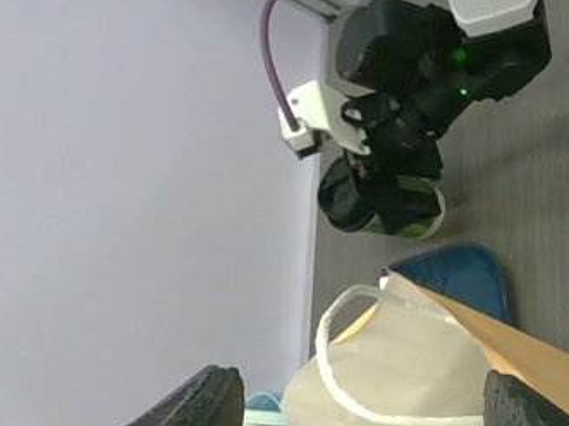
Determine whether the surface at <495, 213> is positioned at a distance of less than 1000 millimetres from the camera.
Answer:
Yes.
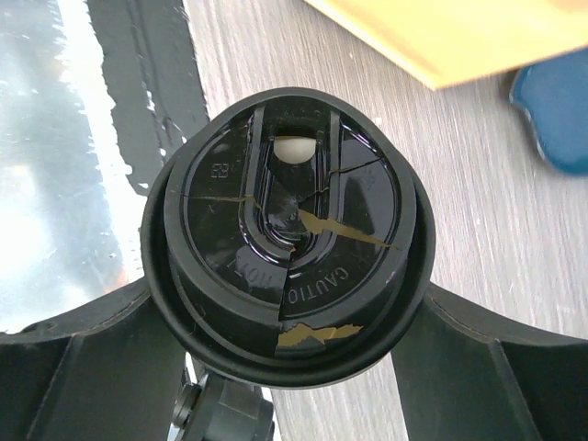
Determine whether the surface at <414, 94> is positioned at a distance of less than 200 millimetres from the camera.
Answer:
No.
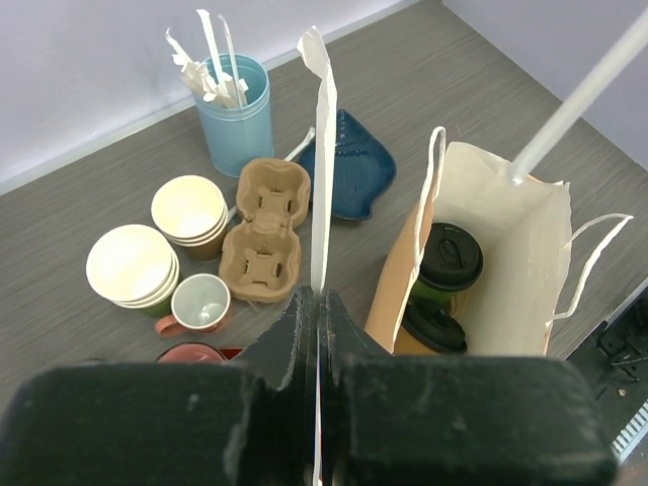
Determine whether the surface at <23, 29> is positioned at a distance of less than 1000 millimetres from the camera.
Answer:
Yes.
